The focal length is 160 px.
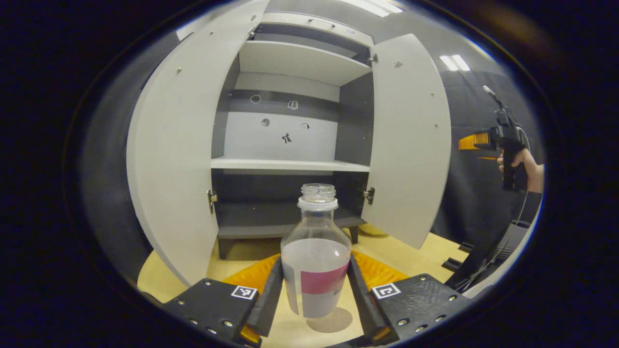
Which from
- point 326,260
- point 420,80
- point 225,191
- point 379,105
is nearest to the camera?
point 326,260

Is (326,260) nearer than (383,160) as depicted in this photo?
Yes

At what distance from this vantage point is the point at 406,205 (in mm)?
351

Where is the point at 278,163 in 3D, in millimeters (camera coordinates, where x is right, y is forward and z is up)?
(-79, 382, 35)

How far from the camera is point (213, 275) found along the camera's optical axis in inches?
10.89

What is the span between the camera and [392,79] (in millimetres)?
361

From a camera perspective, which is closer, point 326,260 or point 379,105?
point 326,260

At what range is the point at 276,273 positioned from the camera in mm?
99

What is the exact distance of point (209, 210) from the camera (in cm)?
28.3

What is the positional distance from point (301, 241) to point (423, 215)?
1.157ft

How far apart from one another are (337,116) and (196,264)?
83.7 cm

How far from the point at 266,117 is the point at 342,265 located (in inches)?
25.51

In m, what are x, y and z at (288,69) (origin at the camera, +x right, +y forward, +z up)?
(-0.093, 0.516, 0.525)

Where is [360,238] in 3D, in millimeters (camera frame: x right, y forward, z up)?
(212, 576, -296)

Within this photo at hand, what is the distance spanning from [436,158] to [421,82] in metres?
0.25

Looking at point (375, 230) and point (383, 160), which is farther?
point (375, 230)

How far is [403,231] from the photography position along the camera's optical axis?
348 millimetres

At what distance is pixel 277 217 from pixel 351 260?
411mm

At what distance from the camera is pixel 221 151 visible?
0.49 meters

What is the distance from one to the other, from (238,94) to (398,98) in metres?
0.61

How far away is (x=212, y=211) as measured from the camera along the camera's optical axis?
0.30 metres

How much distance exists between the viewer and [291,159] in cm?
68.5

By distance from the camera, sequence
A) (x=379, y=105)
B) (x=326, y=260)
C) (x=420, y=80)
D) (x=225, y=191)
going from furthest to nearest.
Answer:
(x=225, y=191)
(x=379, y=105)
(x=420, y=80)
(x=326, y=260)
